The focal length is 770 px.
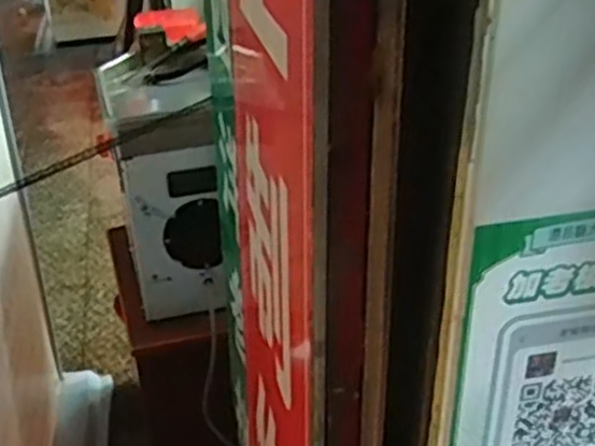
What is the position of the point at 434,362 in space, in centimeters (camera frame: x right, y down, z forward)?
(8.9, 9.2, 50.9)

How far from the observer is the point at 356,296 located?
1.747 feet

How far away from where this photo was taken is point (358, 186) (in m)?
0.490

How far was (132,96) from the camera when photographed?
5.255 ft

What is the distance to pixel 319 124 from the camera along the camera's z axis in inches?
18.36

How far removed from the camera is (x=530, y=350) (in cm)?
51.0

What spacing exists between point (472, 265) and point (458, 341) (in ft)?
0.181

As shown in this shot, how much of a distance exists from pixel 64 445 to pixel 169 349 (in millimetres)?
512

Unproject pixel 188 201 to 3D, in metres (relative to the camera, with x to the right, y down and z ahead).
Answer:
(-0.197, -0.039, 1.378)

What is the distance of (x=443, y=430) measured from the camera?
0.529 m

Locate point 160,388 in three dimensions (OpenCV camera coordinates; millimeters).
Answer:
(-275, 334, 1525)

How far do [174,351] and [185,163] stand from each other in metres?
0.407

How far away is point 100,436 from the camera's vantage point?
1915 millimetres

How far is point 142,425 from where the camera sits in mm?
1547

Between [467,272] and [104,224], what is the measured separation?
241.2cm

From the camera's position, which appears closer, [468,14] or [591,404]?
[468,14]

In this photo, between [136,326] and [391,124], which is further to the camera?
[136,326]

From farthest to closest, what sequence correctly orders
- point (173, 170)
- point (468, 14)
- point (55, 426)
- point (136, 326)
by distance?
1. point (55, 426)
2. point (136, 326)
3. point (173, 170)
4. point (468, 14)

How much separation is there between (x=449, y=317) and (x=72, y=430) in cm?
159.1

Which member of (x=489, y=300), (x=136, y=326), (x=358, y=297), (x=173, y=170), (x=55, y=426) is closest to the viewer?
(x=489, y=300)

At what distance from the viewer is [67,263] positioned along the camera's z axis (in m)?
2.546

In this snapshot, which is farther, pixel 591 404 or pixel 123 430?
pixel 123 430

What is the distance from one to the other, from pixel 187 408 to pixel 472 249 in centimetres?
116.9
